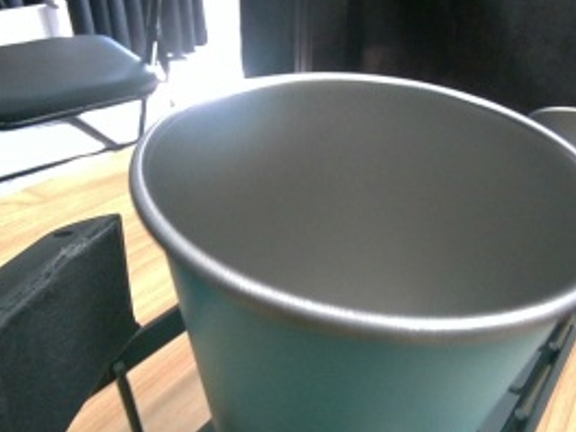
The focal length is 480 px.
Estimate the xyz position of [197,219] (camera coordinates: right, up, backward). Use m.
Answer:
(-0.020, -0.001, -0.108)

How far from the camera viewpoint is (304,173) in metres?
0.129

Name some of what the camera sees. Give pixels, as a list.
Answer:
- cup [374, 286]

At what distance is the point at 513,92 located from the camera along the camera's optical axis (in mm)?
1192

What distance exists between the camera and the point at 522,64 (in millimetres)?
1146

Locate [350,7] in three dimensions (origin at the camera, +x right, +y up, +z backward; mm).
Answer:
(193, 641, -1453)

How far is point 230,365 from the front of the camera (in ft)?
0.215

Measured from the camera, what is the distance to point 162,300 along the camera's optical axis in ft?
0.900

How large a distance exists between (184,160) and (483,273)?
7.1 centimetres

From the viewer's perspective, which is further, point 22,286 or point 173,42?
point 173,42

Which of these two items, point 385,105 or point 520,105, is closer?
point 385,105

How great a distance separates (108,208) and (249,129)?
0.843 ft

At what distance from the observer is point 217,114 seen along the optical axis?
0.363ft

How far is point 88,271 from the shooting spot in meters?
0.077

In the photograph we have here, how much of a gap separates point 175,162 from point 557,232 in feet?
0.245

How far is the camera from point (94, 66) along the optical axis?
104.5 centimetres

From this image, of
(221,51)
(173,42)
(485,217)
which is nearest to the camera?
(485,217)

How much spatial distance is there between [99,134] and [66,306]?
1.807 m
